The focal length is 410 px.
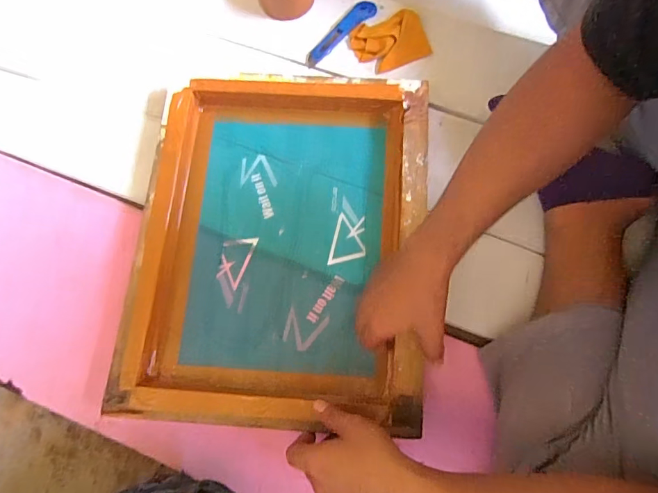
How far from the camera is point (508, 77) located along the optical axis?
60.2 cm

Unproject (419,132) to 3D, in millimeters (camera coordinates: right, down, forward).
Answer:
(123, -154, 551)

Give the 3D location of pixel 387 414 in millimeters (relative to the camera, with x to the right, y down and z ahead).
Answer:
(68, 195, 473)

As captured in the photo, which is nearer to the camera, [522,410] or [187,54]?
[522,410]

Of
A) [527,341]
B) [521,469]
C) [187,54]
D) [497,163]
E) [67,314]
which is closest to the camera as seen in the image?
[497,163]

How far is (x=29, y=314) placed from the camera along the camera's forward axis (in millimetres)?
557

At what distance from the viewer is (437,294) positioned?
1.395ft

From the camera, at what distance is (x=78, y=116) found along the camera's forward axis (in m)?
0.61

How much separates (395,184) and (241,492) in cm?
42.2

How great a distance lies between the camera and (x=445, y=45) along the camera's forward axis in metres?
0.62

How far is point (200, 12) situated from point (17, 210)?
0.40 m

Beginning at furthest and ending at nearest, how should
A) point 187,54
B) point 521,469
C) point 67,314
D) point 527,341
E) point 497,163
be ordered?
point 187,54, point 67,314, point 527,341, point 521,469, point 497,163

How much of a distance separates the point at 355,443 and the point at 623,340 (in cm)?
31.9

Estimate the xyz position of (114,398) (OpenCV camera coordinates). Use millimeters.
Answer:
(-247, 175, 475)

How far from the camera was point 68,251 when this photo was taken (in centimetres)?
58.3

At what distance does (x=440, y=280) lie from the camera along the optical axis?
0.42 meters

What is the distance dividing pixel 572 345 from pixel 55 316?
2.170ft

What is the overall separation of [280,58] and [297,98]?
0.321 feet

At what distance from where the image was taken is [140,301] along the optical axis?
20.52 inches

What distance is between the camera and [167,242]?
1.769 ft

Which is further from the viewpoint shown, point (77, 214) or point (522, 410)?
point (77, 214)

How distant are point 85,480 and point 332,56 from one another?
663 mm

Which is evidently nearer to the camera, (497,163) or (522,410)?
(497,163)
